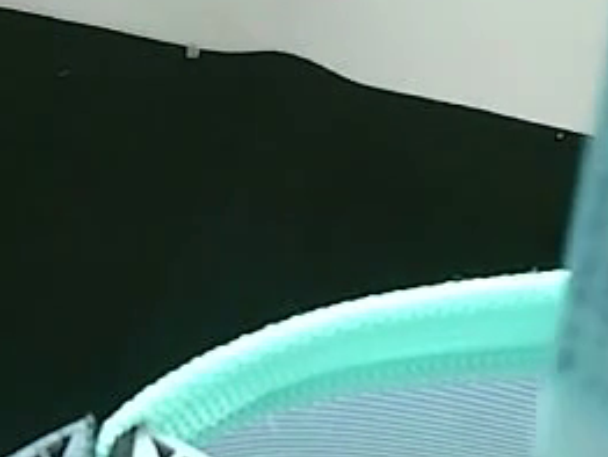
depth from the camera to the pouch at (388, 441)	16.3 centimetres.
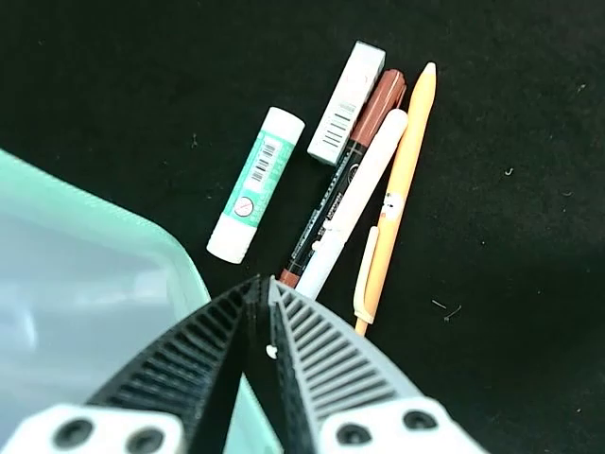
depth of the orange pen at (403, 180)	22.1 centimetres.
